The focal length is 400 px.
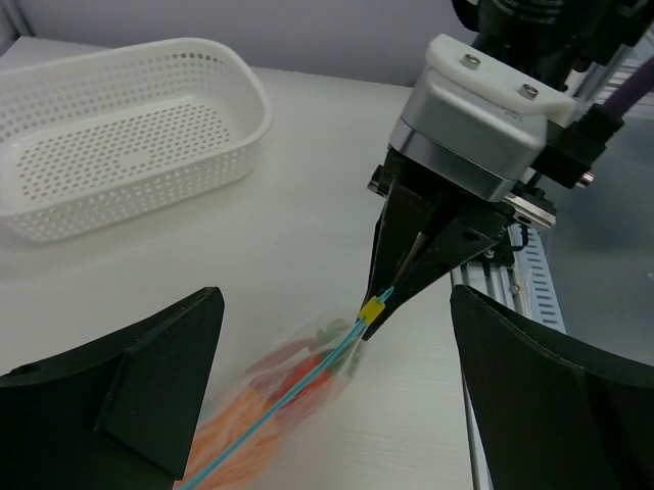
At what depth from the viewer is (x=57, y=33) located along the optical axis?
69.2cm

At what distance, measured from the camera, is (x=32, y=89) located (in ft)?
1.664

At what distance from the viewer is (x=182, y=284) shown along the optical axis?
0.447 m

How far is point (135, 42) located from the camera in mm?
698

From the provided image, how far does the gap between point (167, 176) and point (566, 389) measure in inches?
17.48

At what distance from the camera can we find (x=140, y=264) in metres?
0.454

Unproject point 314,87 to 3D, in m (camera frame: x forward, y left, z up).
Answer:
(0.672, 0.030, 0.268)

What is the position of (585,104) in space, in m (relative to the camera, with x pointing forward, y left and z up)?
(0.649, -0.415, 0.232)

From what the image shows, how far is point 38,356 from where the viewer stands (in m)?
0.387

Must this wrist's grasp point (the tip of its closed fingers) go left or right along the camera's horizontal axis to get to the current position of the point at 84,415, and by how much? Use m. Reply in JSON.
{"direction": "left", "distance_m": 0.045}

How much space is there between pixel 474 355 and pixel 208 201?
1.473 ft

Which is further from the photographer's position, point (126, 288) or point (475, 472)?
point (126, 288)

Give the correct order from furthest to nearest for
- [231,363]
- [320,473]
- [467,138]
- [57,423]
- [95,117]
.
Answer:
[95,117] > [231,363] > [320,473] > [467,138] > [57,423]

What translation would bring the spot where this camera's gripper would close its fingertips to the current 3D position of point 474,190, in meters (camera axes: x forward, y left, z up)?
(-0.022, -0.044, 0.037)

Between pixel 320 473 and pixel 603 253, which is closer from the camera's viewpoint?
pixel 320 473

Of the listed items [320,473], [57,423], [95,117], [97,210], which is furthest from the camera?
[95,117]

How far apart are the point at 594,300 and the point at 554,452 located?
503mm

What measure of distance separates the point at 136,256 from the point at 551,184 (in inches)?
23.15

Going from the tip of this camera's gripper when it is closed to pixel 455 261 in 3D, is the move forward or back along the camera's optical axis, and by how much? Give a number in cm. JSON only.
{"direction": "forward", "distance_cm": 4.5}

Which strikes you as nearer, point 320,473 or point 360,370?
point 320,473

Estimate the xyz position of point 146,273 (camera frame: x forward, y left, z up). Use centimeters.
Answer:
(45.0, 21.0, -3.1)

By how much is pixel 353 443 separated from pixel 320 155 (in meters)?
0.383

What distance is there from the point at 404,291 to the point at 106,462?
0.542 feet

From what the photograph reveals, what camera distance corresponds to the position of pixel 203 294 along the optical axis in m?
0.134

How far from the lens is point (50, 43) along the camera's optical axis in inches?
26.34

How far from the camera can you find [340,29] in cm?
66.6

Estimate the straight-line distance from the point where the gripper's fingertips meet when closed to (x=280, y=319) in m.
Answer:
0.301
